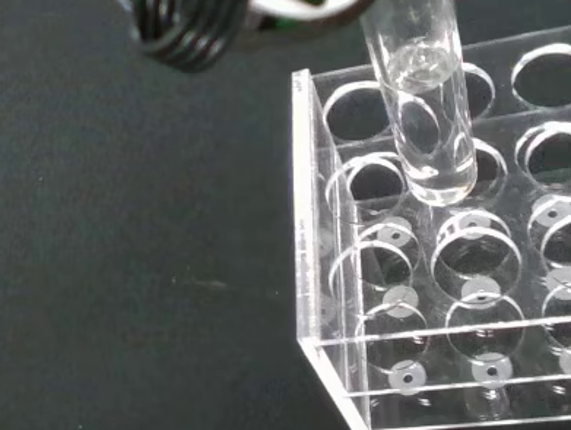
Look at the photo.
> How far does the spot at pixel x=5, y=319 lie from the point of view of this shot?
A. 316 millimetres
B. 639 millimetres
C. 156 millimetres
A.
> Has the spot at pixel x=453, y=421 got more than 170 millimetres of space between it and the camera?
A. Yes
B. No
A.
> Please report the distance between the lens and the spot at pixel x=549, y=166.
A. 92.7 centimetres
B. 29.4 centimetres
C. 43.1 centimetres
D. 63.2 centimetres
B.
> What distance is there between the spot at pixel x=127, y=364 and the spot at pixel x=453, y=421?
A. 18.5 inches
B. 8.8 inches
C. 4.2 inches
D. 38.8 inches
C.
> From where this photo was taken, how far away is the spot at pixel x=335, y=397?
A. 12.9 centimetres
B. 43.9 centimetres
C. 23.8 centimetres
C.
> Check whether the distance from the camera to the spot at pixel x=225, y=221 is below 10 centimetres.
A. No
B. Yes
A.
